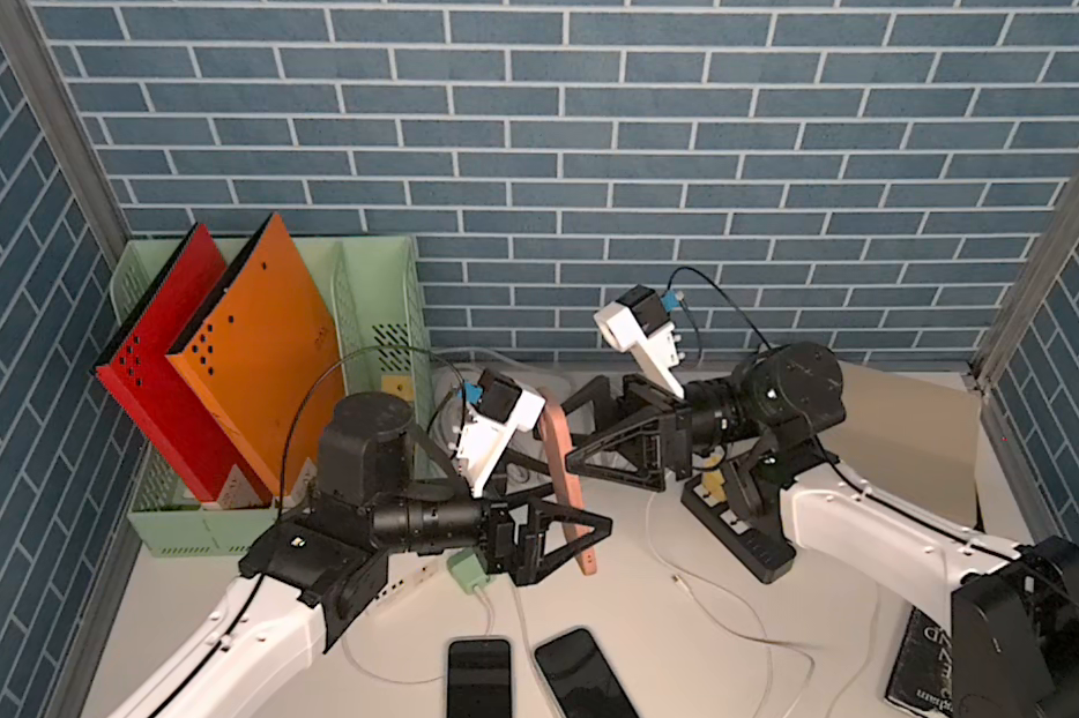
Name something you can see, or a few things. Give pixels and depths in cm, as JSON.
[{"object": "white charging cable", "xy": [761, 703], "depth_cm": 92.1}, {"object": "red file folder", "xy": [140, 367], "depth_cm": 83.6}, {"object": "mint green file rack", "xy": [142, 263], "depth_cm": 100.3}, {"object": "black phone", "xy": [478, 671], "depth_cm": 93.7}]
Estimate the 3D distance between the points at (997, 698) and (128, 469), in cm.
101.8
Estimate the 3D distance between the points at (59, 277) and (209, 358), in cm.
29.3
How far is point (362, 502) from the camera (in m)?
0.59
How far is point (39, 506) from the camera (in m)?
0.93
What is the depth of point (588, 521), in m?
0.65
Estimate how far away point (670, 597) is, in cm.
99.8
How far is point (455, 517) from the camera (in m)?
0.65
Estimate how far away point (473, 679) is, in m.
0.92
